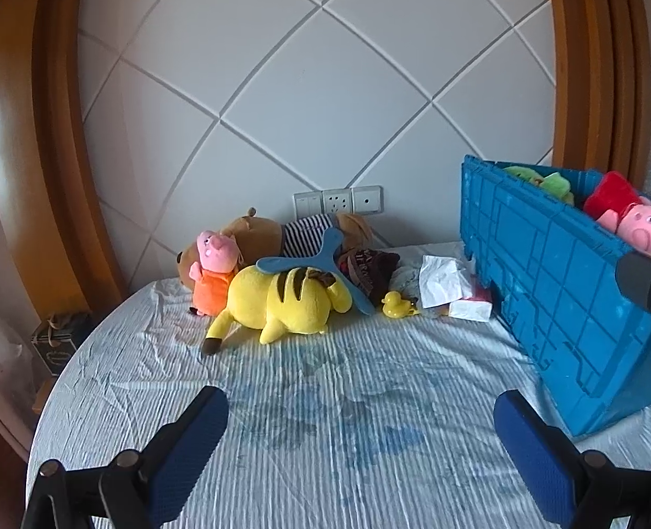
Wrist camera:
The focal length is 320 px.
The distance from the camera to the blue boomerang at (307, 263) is 68.6 cm.
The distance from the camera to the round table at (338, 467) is 37.7 cm.
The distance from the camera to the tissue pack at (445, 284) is 61.7 cm.
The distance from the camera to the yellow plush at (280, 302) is 59.9 cm.
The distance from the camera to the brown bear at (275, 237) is 81.6 cm.
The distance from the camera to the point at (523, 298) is 43.8 cm.
